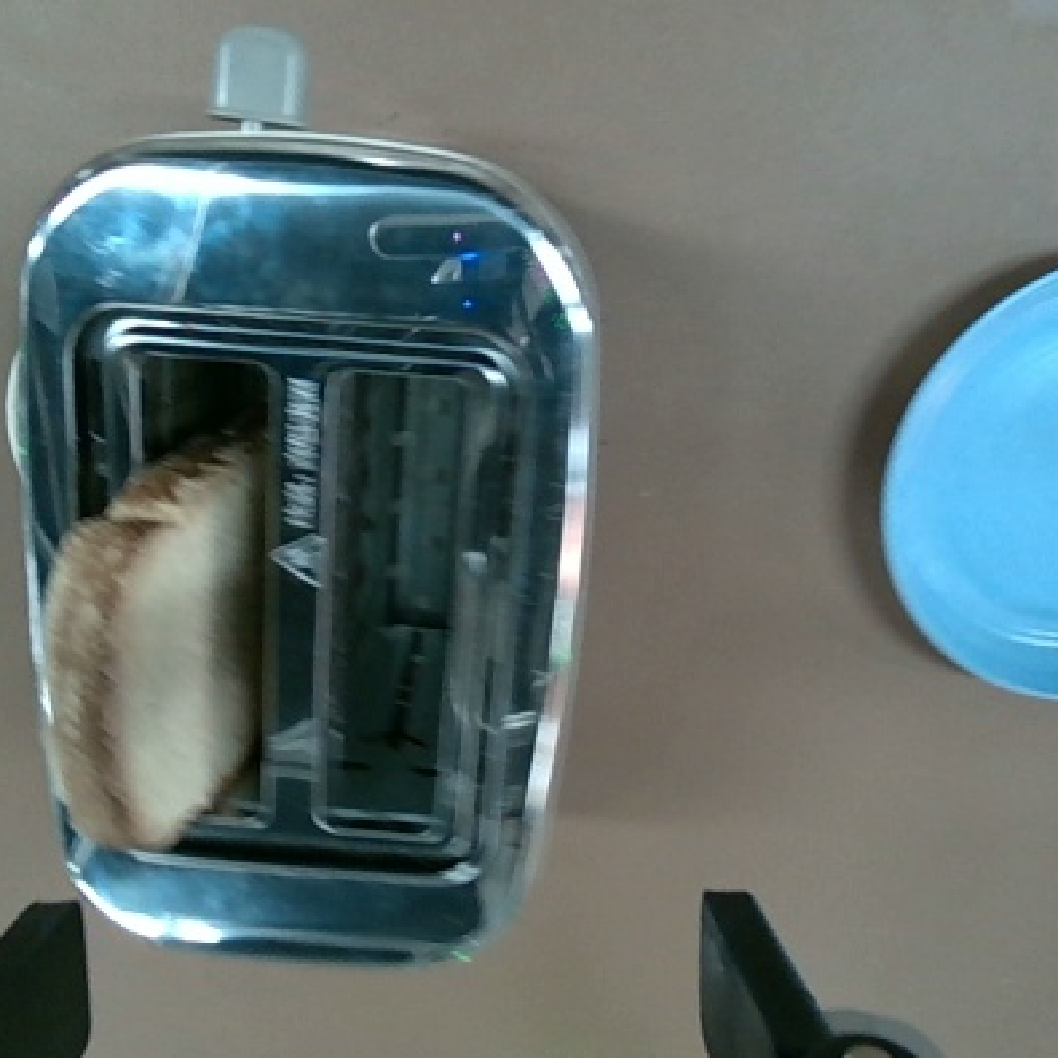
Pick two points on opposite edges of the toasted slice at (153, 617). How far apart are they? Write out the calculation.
Real size: about 10.3 cm
Edges: (146, 851), (158, 462)
Apparent size = sqrt((158 - 146)^2 + (851 - 462)^2) = 389 px
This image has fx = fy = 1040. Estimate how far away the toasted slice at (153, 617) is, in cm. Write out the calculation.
Distance = focal length * real size / apparent size = 1040 * 10.3 / 389 = 27.5 cm
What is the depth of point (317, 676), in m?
0.296
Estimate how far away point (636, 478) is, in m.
0.459
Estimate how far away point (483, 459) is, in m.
0.274
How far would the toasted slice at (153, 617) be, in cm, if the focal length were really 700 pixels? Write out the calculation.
Distance = focal length * real size / apparent size = 700 * 10.3 / 389 = 18.5 cm
